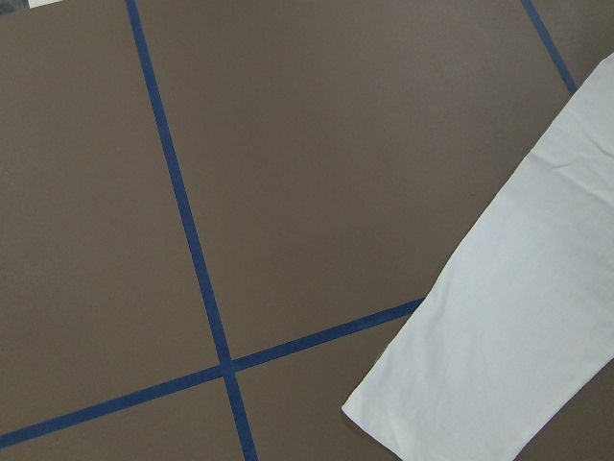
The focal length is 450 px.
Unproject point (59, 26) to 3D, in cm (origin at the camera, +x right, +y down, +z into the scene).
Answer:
(-24.6, -20.6, 44.2)

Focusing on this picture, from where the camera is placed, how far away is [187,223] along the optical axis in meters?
0.40

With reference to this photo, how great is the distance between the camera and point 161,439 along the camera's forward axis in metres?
0.35

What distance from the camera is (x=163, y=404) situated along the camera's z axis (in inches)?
14.17

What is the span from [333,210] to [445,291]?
121 millimetres

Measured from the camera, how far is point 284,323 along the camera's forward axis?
379 mm

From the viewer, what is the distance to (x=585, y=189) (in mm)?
420

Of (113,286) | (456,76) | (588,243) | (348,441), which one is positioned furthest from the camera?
(456,76)

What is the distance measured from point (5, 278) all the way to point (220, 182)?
199 mm

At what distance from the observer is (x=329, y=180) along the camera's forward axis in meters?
0.41

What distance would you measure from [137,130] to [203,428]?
271 millimetres

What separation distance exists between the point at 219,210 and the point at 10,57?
0.26 m

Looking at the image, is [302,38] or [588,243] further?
[302,38]

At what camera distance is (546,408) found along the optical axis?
36.9 centimetres

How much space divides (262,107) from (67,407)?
309mm

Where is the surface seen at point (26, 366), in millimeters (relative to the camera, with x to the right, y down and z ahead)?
(-229, 109, 363)

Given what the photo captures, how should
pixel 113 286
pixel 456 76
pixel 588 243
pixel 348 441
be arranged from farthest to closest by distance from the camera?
pixel 456 76
pixel 588 243
pixel 113 286
pixel 348 441

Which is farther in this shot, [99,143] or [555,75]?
[555,75]

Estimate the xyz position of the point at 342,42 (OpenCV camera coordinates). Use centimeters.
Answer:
(3.6, -19.2, 44.9)

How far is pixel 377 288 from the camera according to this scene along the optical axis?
1.278 feet

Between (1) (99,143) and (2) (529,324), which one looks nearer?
(2) (529,324)

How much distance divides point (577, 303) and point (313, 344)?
23.5 centimetres

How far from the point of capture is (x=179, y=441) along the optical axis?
354 millimetres
